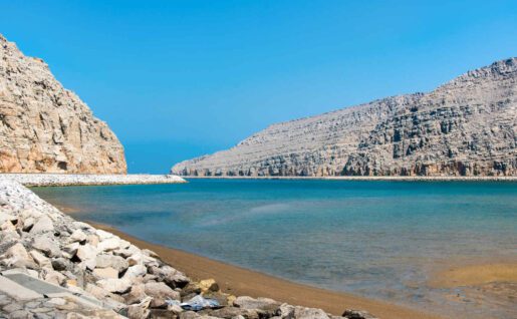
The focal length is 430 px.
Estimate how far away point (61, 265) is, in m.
8.28
